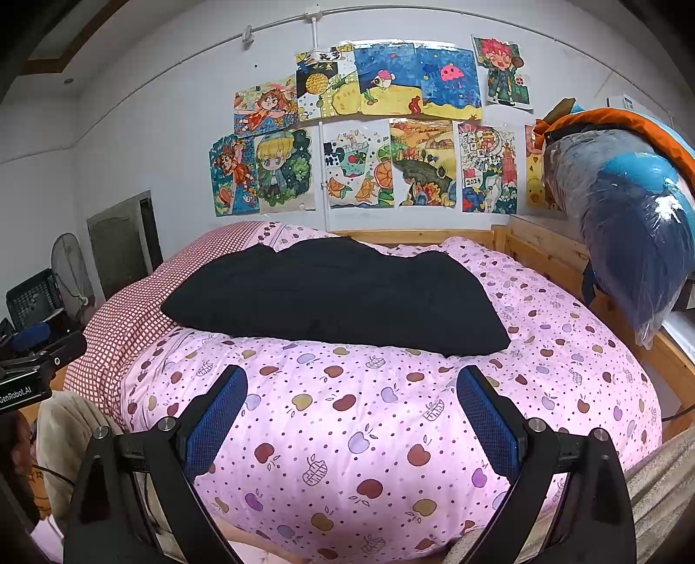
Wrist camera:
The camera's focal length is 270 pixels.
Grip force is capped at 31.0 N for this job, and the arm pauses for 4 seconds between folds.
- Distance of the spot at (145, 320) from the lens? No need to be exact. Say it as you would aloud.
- Thirty-seven centimetres.
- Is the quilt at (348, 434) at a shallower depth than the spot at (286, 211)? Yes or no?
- Yes.
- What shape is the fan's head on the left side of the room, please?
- Round, seen as an oval.
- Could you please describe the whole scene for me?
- A bed with pink, fruit-patterned bedding has a dark piece of fabric or clothing laid across it, and two black gripper jaws reach in from the bottom of the view. Colourful drawings cover the white wall behind the bed. A fan stands at the left, and a bulky bundle in clear plastic is at the right.
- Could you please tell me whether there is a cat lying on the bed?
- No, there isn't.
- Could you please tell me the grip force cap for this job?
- 31.0 N
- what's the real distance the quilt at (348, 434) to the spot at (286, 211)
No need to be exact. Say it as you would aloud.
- One hundred two centimetres.
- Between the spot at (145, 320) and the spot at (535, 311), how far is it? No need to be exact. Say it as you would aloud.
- Sixty-eight centimetres.
